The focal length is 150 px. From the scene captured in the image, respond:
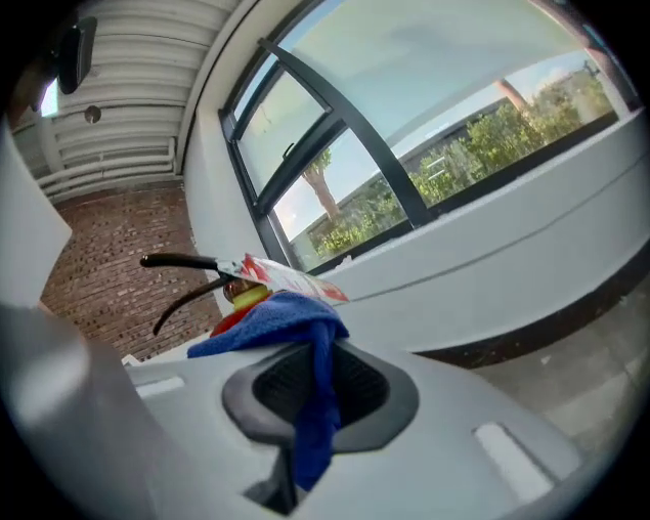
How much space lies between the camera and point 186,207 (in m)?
1.671

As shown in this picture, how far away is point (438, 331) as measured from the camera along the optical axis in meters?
0.308

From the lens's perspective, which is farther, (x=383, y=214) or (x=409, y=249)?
(x=383, y=214)

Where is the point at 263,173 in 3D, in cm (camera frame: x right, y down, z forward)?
(-46.9, -66.1, 104.6)

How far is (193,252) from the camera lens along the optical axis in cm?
160.6

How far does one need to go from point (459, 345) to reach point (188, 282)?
2.253 metres

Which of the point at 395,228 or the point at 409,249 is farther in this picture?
the point at 395,228

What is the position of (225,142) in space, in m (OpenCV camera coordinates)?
(-0.974, -1.149, 1.144)

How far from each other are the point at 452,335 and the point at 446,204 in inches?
17.32

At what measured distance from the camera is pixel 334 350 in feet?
0.310

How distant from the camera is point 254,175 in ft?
3.659

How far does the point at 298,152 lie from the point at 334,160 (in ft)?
0.708

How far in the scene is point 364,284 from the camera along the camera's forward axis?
1.323ft

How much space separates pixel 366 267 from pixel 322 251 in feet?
1.960

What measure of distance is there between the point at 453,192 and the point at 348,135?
57.2 centimetres

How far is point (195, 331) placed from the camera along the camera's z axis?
1.297 meters

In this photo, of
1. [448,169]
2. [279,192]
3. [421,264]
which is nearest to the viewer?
[421,264]

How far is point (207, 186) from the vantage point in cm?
97.1

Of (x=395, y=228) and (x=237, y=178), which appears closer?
(x=395, y=228)

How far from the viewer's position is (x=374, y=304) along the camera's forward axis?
40.1cm

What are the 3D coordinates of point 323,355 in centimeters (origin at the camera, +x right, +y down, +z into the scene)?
(-0.1, 6.3, 9.2)

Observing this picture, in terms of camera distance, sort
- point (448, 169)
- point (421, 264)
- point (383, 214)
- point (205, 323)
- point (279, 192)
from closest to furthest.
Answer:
1. point (421, 264)
2. point (448, 169)
3. point (383, 214)
4. point (279, 192)
5. point (205, 323)

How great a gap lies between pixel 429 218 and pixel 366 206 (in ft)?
1.056
